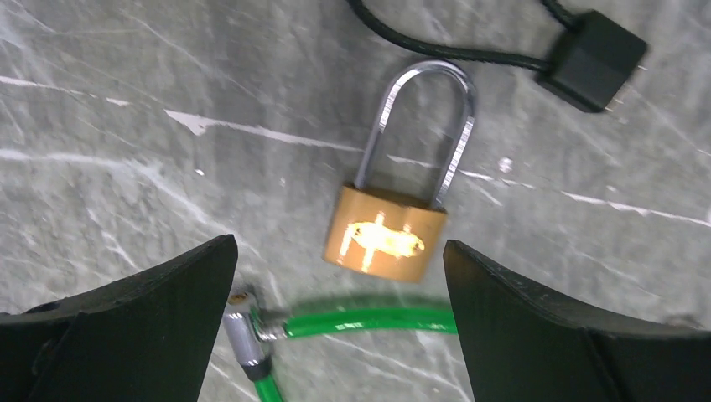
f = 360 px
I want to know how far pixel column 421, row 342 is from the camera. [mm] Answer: 236 millimeters
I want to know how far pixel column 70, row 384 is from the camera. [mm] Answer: 65 millimeters
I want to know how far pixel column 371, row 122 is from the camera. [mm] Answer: 183 millimeters
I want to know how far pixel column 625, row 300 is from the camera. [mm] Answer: 222 millimeters
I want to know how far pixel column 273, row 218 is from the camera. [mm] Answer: 204 millimeters
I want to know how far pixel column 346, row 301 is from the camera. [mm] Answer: 224 millimeters
